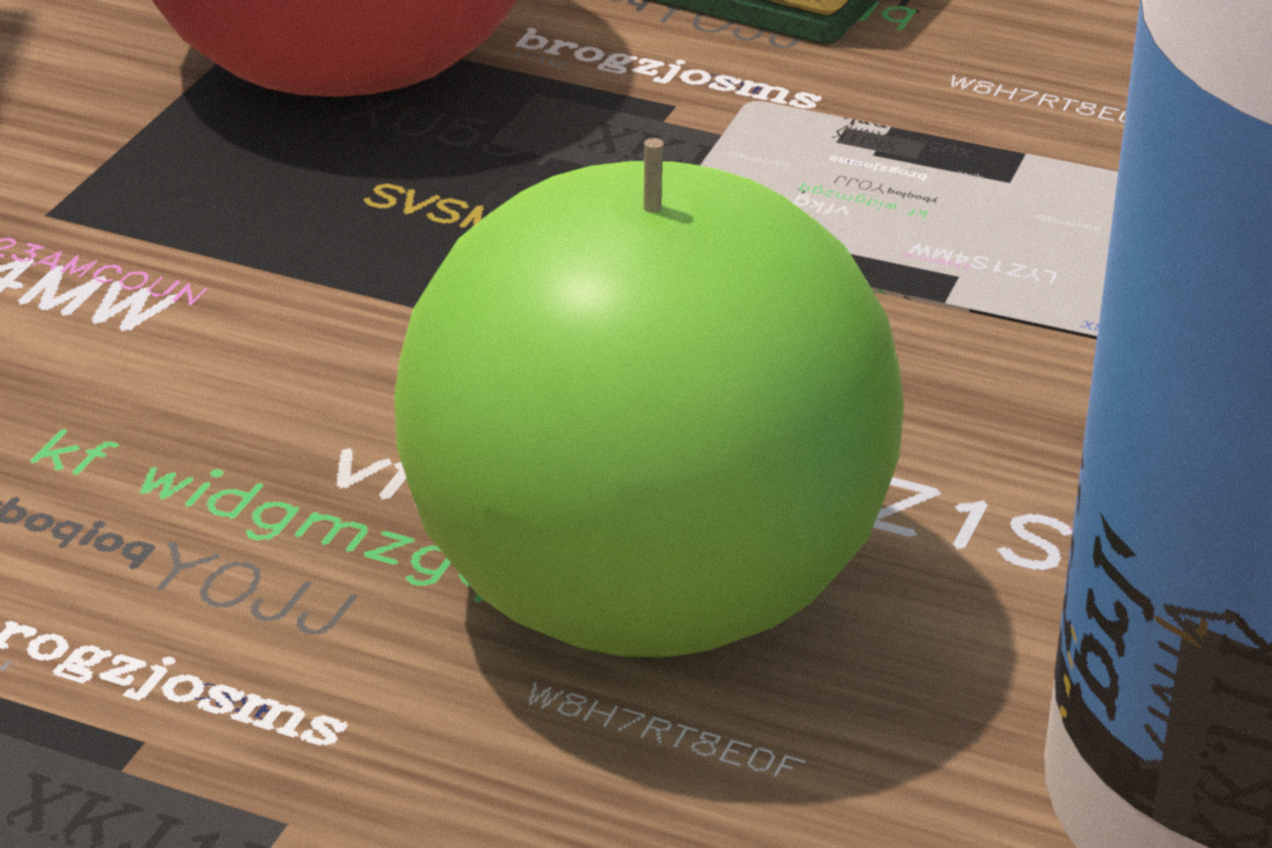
depth of the spot at 824,39 Close to 56.5 cm.
I'm trying to figure out if the card seen at 939,212 or the spot at 503,252 is closer to the camera. Which? That's the spot at 503,252.
how far away is the spot at 834,223 from the camera in this shot Somewhere near 51.1 cm.
How far away from the viewer does the spot at 1148,384 sit? 34.0 cm from the camera.
Depth reading at the spot at 840,152? 53.2 cm or so.
Tell me the distance between the card seen at 939,212 and the spot at 195,574. Around 15.8 cm.
Along the viewing direction, how far away is the spot at 195,574? Looks like 43.0 cm.
